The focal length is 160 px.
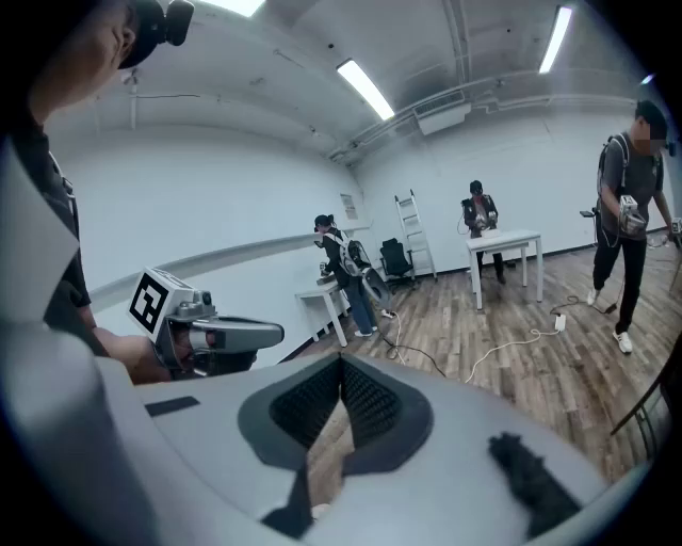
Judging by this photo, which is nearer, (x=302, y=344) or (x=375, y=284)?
(x=375, y=284)

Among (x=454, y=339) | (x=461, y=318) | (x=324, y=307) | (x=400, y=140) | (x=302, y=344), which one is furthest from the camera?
(x=400, y=140)

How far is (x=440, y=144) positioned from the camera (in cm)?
248.4

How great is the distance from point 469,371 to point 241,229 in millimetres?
2506

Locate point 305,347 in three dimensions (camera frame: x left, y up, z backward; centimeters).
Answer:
(52.1, -100.8, -209.1)

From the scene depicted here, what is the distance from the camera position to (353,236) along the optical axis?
3.274 meters

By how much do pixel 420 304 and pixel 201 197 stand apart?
3122 millimetres

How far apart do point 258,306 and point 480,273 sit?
137.02 inches

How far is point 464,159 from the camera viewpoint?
2335mm

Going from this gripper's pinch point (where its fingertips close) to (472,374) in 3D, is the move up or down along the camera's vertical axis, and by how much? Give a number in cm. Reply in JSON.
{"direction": "down", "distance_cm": 70.8}

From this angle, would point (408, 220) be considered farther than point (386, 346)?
Yes

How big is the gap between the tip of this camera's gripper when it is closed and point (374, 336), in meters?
1.980

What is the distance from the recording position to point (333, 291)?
1.891 meters

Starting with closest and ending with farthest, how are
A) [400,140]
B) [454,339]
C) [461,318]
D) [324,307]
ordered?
[454,339] → [461,318] → [324,307] → [400,140]

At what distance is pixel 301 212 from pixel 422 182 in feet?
8.614

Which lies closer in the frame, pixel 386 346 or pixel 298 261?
pixel 386 346

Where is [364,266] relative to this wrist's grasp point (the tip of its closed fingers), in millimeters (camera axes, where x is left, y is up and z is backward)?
(-262, 149, -1733)

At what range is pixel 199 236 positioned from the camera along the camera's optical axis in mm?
1204

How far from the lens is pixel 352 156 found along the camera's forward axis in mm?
3255

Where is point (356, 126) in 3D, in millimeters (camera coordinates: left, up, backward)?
(-258, 2821, -2422)

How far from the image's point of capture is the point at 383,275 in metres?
3.703

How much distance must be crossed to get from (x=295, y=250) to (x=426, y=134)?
142.02 inches

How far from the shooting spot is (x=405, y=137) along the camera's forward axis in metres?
2.809

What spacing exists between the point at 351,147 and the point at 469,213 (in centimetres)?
242.1

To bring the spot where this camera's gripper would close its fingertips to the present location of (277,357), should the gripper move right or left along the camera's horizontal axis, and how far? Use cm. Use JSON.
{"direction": "left", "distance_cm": 79.2}

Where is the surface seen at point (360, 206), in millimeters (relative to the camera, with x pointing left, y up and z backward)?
(-429, 1643, -3695)

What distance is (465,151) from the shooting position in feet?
7.441
